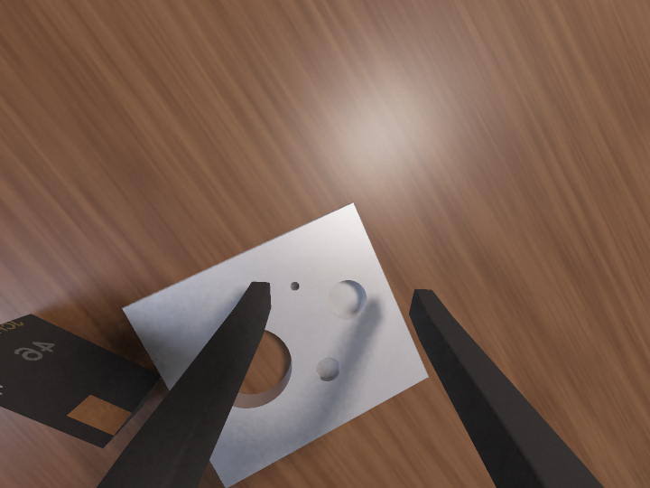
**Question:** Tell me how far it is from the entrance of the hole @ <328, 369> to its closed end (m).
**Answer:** 0.004

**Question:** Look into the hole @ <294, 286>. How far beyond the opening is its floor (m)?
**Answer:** 0.008

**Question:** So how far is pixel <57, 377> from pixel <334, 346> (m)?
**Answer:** 0.125

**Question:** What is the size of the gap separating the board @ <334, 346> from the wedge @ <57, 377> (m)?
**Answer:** 0.007

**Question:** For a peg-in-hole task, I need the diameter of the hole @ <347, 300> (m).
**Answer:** 0.023

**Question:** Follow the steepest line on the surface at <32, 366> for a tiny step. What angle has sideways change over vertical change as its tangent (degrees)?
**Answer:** 0

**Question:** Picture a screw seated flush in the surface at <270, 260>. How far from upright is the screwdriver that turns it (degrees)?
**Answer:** 0

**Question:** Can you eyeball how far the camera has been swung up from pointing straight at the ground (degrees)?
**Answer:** 9

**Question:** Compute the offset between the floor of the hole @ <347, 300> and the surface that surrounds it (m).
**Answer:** 0.009

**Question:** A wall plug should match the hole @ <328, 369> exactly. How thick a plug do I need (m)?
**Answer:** 0.014

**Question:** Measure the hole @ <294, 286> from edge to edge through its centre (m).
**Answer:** 0.005

